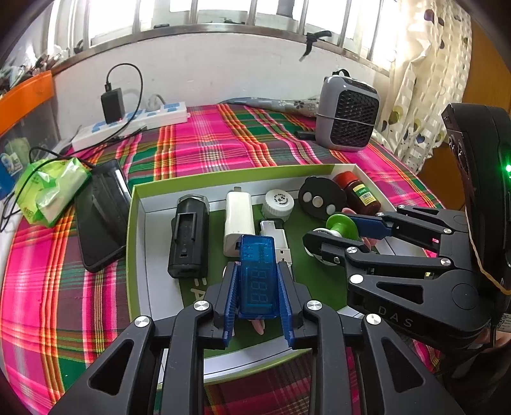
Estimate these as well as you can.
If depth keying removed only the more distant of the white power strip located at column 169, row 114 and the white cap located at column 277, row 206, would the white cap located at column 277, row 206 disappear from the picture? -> No.
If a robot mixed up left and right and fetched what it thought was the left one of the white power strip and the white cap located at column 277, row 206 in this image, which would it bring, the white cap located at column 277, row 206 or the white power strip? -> The white cap.
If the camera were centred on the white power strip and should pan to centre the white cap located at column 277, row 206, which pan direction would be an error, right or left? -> Left.
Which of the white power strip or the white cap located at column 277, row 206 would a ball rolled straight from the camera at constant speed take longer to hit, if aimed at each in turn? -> The white power strip.
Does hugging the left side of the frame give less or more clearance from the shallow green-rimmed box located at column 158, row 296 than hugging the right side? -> Less.
